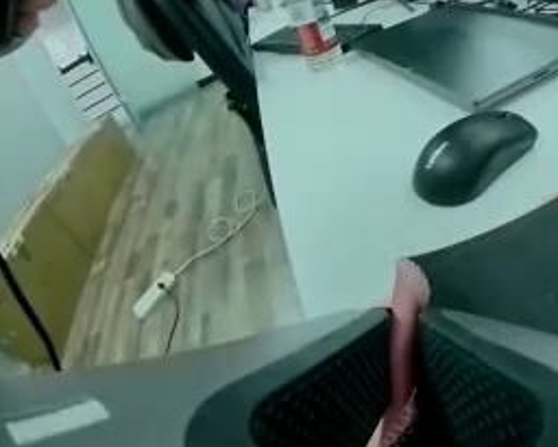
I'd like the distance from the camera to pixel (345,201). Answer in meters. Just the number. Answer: 0.266
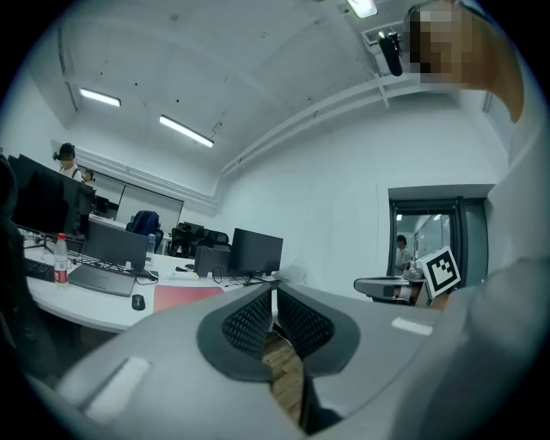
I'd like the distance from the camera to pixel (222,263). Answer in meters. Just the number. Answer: 1.043
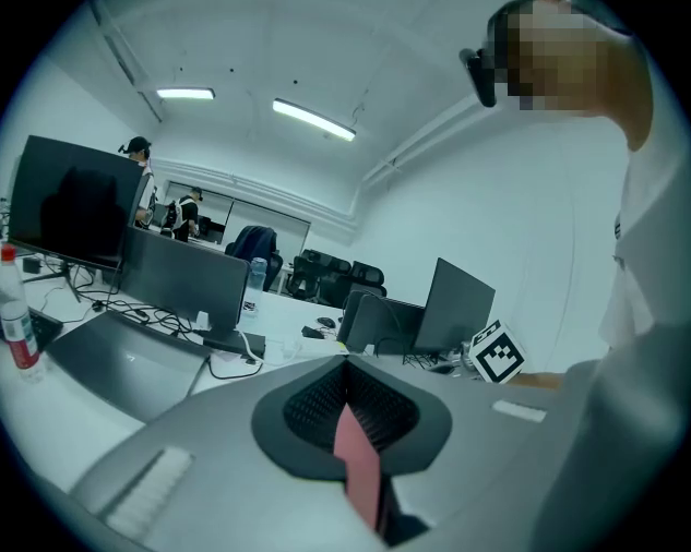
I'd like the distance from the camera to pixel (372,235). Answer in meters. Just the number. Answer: 2.917
